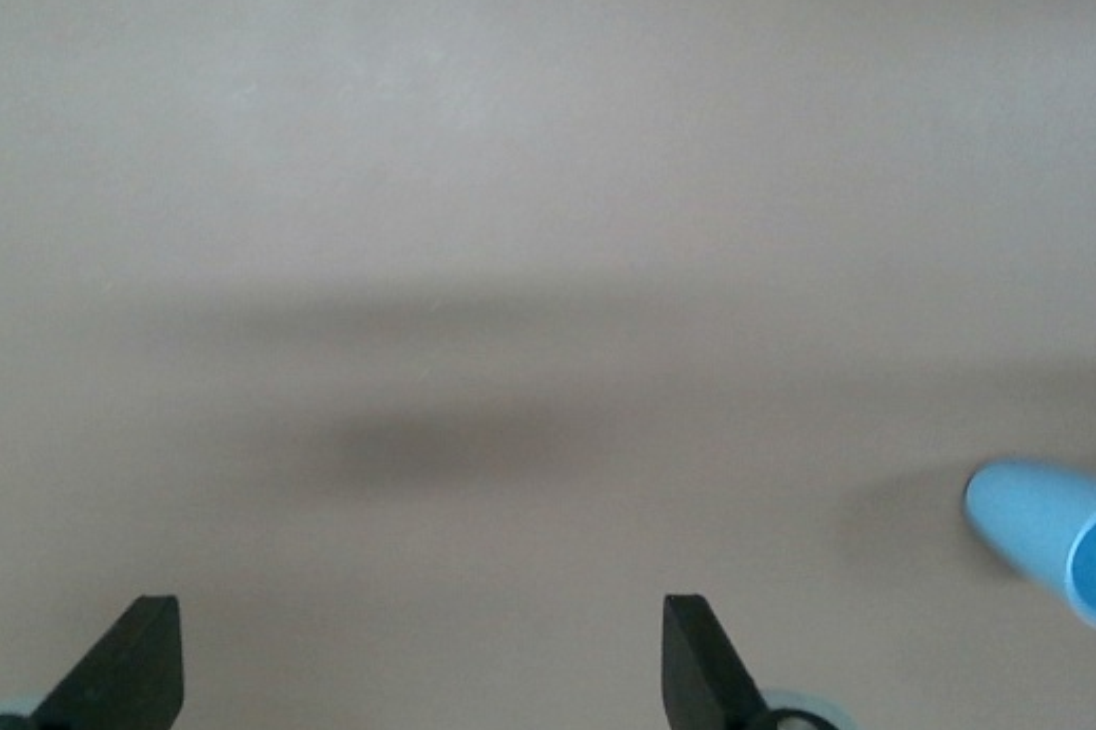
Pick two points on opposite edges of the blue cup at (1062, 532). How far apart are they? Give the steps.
Actual size ≈ 7.4 cm
Edge pixels: (1046, 584), (1081, 474)
Apparent size = √((1081 − 1046)² + (584 − 474)²) = 115 px
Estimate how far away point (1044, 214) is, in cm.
53.0
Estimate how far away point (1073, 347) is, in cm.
55.2
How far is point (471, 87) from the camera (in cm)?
47.7
